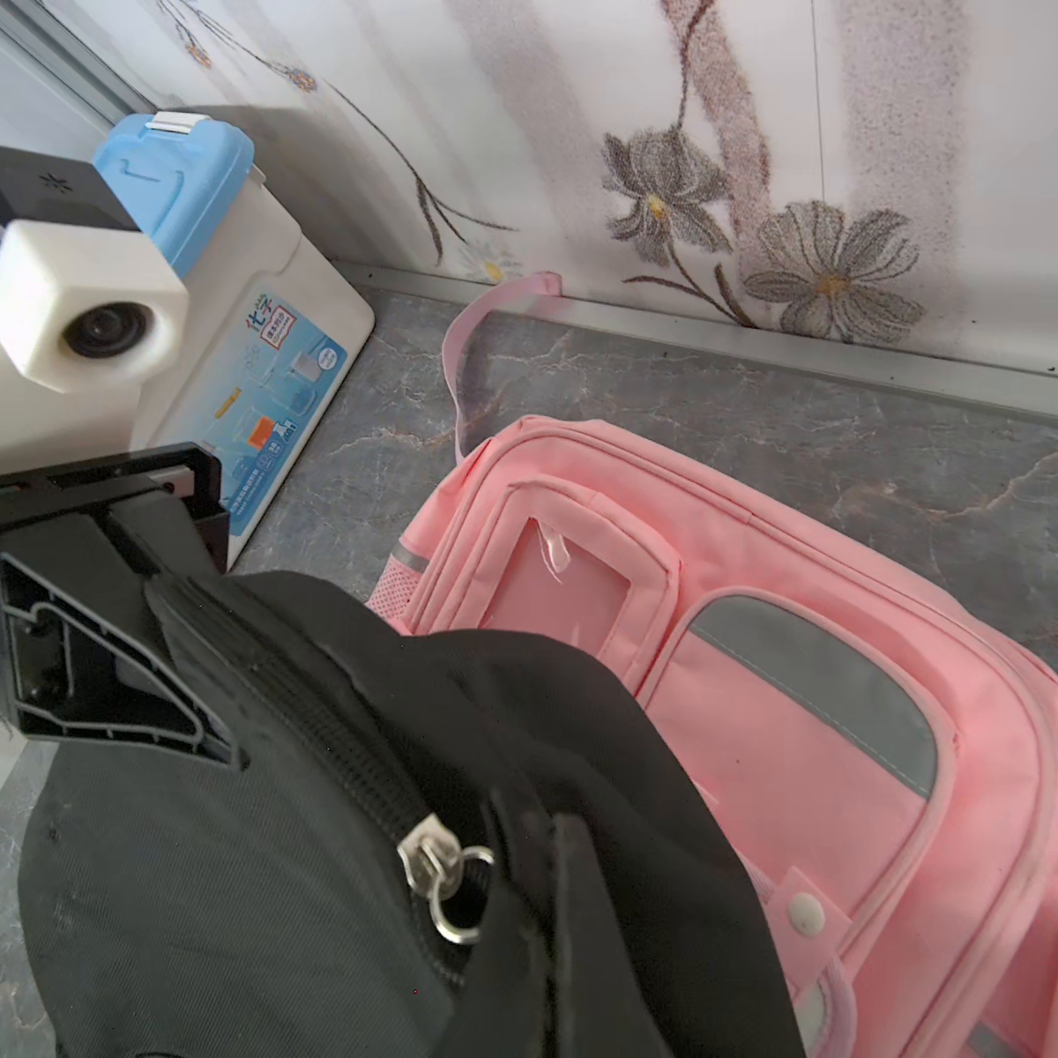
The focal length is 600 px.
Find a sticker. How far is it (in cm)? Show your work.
Pixel: (270, 372)
Edges: (193, 377), (300, 444)
Apparent span = √((300 - 193)² + (444 - 377)²) = 126 px
Physical span ≈ 10.1 cm
Distance = focal length × physical span / apparent span = 600 × 10.1 / 126 = 48.1 cm
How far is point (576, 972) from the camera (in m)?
0.07
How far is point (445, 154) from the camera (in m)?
0.42
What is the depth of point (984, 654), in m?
0.22
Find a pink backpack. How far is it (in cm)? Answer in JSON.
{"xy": [928, 813], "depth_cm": 21.0}
